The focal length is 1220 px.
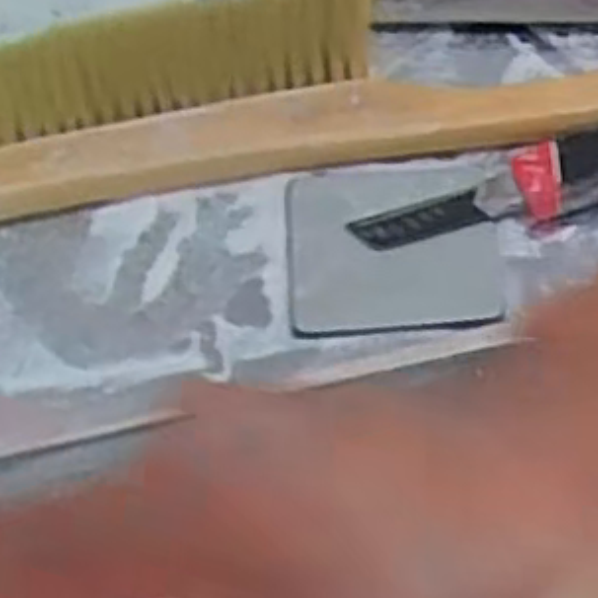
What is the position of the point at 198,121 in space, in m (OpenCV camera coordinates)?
(-0.042, -0.075, 0.516)

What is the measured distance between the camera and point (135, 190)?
1.705ft

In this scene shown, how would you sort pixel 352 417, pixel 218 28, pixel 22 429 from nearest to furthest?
pixel 352 417
pixel 22 429
pixel 218 28

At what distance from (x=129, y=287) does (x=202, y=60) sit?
11.0 cm

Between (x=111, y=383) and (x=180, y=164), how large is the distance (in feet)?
0.323

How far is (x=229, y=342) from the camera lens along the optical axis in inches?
19.17

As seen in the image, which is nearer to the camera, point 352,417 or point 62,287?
point 352,417

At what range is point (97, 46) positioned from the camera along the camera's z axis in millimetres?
540

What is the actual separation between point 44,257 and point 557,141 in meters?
0.218

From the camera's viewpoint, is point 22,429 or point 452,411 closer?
point 452,411

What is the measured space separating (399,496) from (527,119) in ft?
0.980

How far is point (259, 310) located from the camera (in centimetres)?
49.3

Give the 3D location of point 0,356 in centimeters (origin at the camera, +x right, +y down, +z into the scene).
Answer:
(-11.7, 2.2, 49.1)

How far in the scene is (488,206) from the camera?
0.503 meters

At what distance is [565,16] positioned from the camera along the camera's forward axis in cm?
55.8

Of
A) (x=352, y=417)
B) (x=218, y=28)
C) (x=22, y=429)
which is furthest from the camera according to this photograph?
(x=218, y=28)

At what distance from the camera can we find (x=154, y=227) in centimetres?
51.7

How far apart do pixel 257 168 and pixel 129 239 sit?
6.2cm

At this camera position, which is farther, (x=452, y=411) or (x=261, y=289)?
(x=261, y=289)

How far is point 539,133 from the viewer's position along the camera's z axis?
0.518 m

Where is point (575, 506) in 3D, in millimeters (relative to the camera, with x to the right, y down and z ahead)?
(60, 45, 266)

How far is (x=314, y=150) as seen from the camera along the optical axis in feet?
1.708

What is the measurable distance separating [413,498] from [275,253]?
0.848 feet
